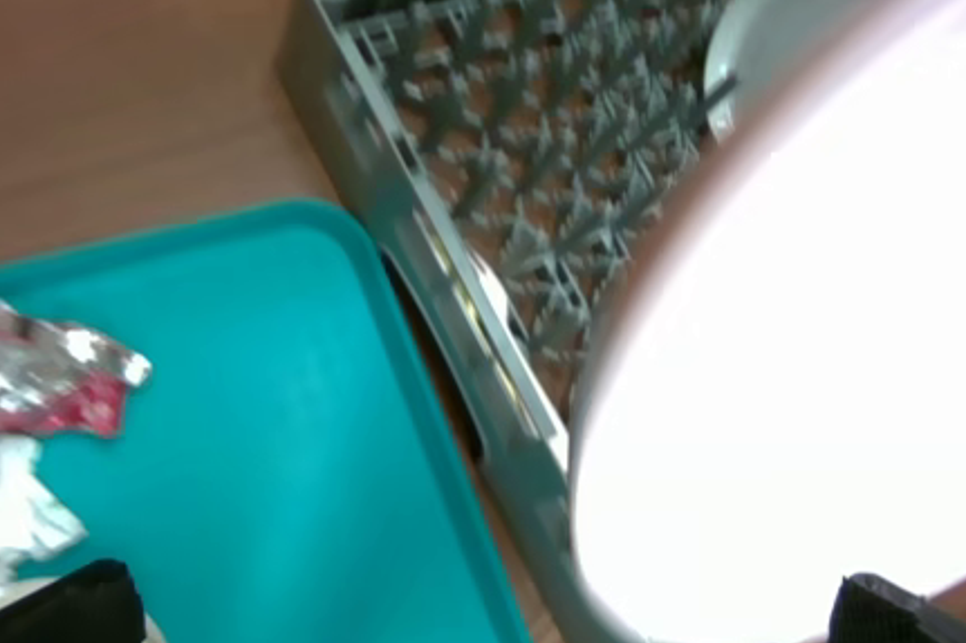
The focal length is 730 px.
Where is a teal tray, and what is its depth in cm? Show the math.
Location: (276, 494)
Edge pixels: (23, 572), (457, 454)
Size in pixels = sqrt((457 - 23)^2 + (572 - 454)^2) = 450 px
Real size: about 24.6 cm
Distance from the camera = focal length * real size / size in pixels = 730 * 24.6 / 450 = 39.9 cm
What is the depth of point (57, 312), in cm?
42.2
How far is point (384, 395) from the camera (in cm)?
46.9
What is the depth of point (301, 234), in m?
0.48
